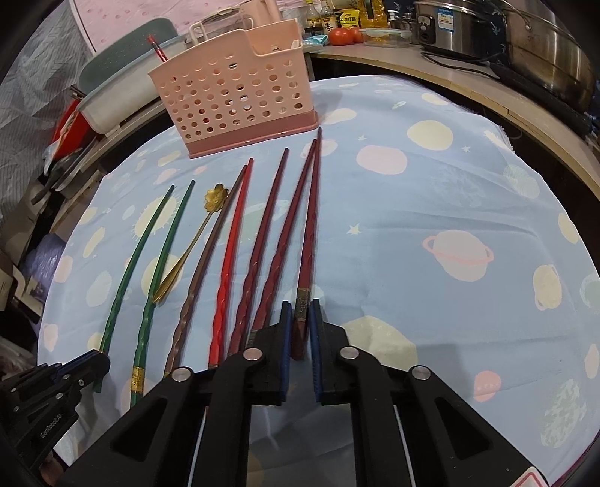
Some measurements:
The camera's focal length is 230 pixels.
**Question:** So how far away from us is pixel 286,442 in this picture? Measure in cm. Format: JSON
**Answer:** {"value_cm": 8.6}

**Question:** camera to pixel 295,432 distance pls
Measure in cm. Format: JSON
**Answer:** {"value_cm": 8.9}

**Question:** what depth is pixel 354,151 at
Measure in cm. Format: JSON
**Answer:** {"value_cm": 20.5}

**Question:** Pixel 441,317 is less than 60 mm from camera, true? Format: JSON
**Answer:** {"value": false}

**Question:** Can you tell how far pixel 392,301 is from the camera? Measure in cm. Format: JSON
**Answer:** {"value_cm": 11.9}

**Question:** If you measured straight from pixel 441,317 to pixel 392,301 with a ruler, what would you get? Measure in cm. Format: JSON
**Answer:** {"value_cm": 3.0}

